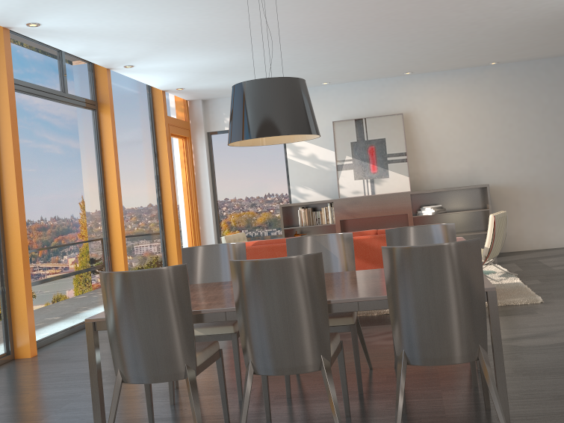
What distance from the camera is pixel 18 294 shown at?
642 centimetres

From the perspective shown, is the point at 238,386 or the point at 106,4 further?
the point at 106,4

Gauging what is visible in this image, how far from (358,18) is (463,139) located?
14.9ft

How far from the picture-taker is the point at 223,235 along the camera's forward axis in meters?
11.9

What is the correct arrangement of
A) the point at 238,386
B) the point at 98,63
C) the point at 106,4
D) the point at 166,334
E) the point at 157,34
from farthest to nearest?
1. the point at 98,63
2. the point at 157,34
3. the point at 106,4
4. the point at 238,386
5. the point at 166,334

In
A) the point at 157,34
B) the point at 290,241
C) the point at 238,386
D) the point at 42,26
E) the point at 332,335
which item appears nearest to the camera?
the point at 332,335

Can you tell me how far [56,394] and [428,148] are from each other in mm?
7788

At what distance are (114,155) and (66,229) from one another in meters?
1.35

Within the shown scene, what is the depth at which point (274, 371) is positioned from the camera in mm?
3311

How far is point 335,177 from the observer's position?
11.4 meters

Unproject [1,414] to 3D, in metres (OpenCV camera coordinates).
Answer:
(-1.87, 1.35, 4.60)

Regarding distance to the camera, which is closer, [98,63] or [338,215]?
[98,63]

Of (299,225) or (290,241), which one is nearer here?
(290,241)

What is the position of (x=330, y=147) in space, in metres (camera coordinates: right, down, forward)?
(0.84, -1.11, 11.44)

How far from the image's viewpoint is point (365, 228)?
422 inches

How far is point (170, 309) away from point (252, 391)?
135 centimetres

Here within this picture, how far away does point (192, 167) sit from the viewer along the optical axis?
11.6 metres

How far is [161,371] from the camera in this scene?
3.41 m

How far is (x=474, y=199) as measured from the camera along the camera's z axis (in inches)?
428

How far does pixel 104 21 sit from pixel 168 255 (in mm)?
4788

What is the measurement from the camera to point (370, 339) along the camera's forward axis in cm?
560

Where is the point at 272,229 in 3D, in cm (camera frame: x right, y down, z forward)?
(-17, 32, 1176)

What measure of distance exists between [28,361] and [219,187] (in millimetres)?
6045
